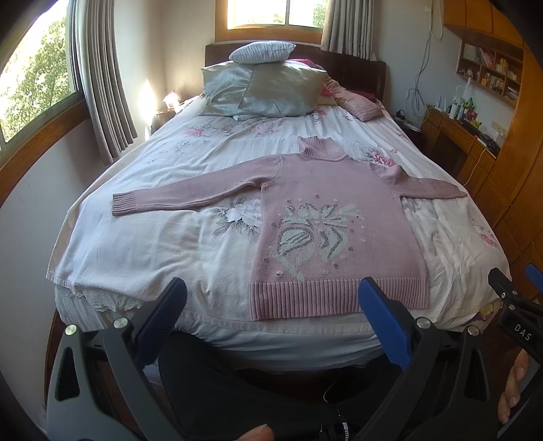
[request] I'm trying to figure out if the surface at 190,335 or the pink sweater at 332,204 is closer to the camera. Which?
[reply] The surface at 190,335.
[request] the depth at the floral bedspread at 135,244? A rough figure will do.
[reply] 41 centimetres.
[request] Is the surface at 147,176 farther from the camera than the surface at 185,320? (Y/N)
[reply] Y.
[request] How far away does the surface at 166,114 sit from the point where this was shot? A rough figure will do.
[reply] 162 centimetres.
[request] Compute the depth of the surface at 367,329 in camera coordinates. A rough figure will do.
[reply] 39 centimetres.
[request] What depth does the camera see the surface at 124,248 at? A rough figure will do.
[reply] 40 centimetres.
[request] distance camera the surface at 229,351
A rough figure will do.
[reply] 42 centimetres.
